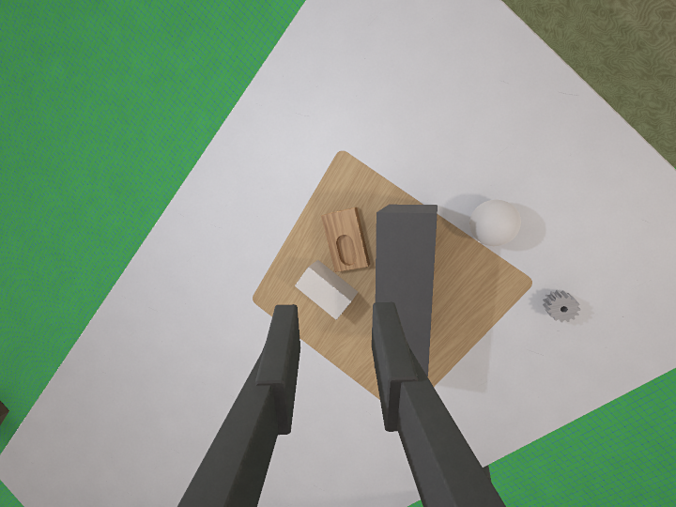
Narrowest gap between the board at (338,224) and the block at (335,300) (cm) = 0.8
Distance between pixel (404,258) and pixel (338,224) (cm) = 13.5
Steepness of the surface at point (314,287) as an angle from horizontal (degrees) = 0
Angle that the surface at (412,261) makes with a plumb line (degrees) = 90
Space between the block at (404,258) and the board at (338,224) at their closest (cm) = 2.6
